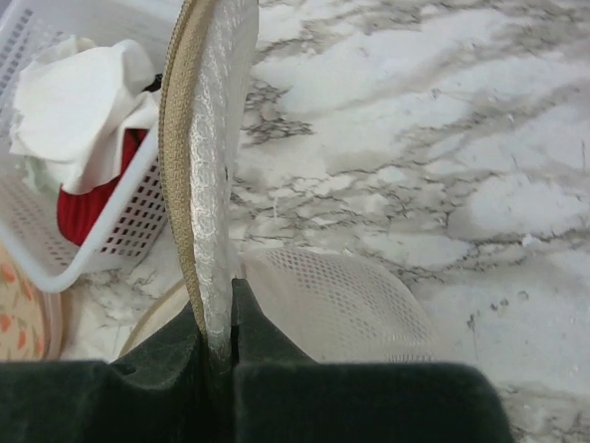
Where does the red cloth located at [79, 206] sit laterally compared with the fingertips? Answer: Left: 0.155 meters
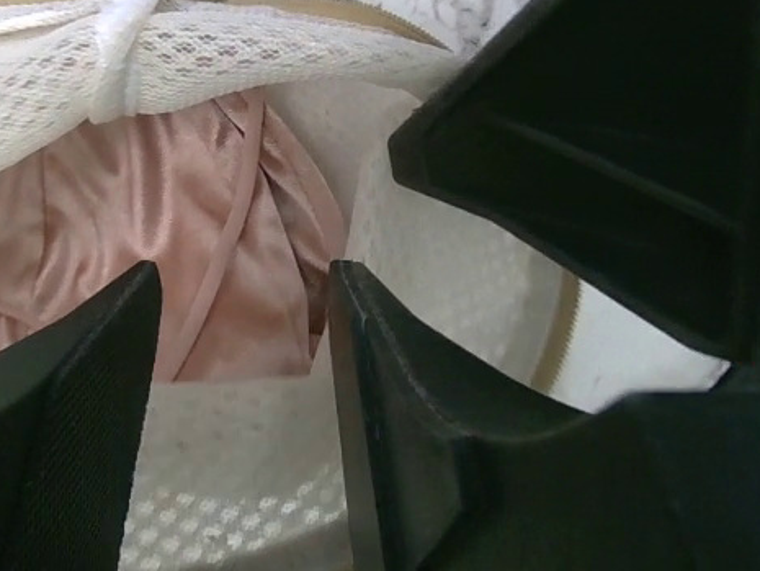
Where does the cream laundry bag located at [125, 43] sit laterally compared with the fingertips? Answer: Left: 0.022 meters
